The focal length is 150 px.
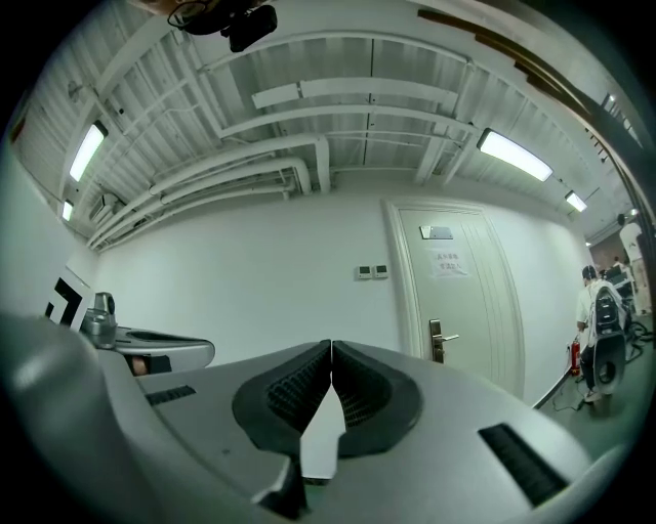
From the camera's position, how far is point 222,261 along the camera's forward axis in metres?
1.128

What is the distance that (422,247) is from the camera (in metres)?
1.083

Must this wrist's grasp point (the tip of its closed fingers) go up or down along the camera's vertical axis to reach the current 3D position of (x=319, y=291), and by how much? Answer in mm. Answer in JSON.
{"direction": "down", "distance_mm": 132}

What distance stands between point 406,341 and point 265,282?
1.010 m

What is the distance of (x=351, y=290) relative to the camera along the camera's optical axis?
99.2 cm

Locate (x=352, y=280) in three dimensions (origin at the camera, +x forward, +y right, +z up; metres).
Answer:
(1.015, 0.143, -0.120)

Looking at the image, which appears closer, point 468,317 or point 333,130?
point 468,317

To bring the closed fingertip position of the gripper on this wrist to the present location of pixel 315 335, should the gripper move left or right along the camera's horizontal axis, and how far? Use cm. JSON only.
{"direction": "left", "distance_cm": 8.7}

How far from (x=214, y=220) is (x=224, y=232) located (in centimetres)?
25.4

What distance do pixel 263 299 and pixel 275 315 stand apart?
142 millimetres

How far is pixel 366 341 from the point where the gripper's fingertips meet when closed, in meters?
0.900

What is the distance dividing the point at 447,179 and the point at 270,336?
2.097 m

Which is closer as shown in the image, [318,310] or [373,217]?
[318,310]

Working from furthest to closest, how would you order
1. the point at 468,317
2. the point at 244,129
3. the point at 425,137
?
the point at 425,137, the point at 468,317, the point at 244,129

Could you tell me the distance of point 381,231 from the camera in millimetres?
1145

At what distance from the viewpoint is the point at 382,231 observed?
3.754ft

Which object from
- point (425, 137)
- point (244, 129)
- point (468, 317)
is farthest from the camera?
point (425, 137)

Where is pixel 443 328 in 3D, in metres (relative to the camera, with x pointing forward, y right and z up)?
(0.863, 0.760, -0.439)

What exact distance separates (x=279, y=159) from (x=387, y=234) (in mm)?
1014

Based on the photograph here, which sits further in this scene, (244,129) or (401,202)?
(401,202)

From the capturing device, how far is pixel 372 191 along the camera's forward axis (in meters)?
1.308

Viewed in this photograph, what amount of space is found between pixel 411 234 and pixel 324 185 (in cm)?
83.6

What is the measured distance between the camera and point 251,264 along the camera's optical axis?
3.609ft

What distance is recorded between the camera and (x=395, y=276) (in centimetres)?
100.8

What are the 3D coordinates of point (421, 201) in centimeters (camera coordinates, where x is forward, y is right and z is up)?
(123.3, 82.9, 56.4)

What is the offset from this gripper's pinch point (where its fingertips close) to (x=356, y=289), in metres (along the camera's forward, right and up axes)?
(0.887, 0.175, -0.118)

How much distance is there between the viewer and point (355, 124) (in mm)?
1042
